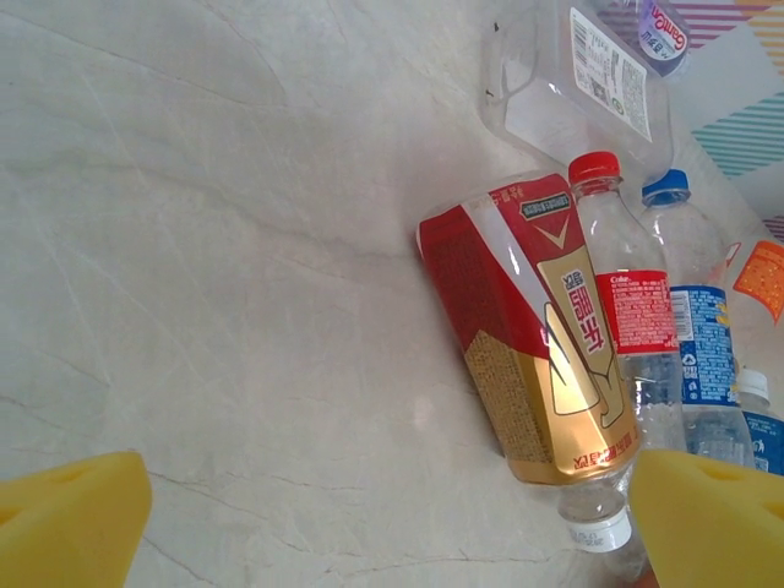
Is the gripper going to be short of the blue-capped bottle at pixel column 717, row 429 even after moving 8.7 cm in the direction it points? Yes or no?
Yes.
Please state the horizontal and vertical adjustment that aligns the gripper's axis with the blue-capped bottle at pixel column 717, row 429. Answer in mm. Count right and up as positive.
201, -127
